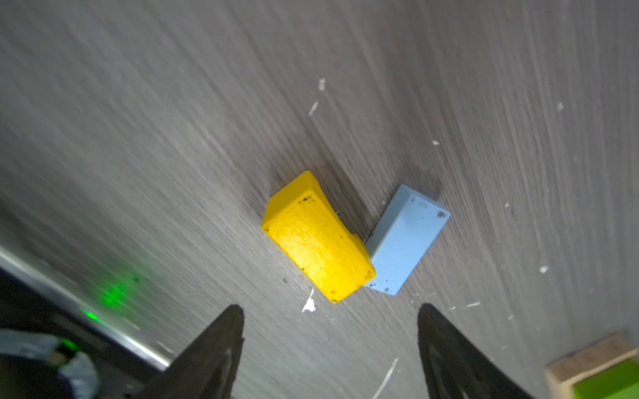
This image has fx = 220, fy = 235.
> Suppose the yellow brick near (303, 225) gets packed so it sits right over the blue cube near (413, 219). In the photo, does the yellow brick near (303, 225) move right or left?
right
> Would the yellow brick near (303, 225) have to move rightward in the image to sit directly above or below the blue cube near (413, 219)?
yes
